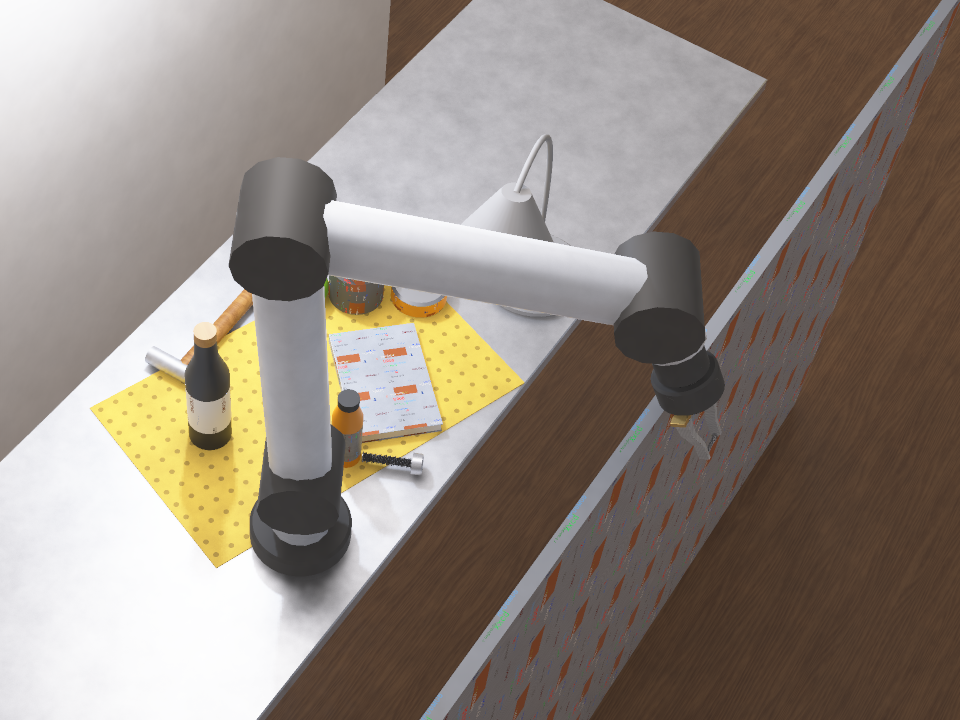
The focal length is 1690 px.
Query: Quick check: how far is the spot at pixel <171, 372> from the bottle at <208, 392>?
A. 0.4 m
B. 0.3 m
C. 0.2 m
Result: C
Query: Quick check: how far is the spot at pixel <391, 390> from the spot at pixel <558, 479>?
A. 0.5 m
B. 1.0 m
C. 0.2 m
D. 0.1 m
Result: B
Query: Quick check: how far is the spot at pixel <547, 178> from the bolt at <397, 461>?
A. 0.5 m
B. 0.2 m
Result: A
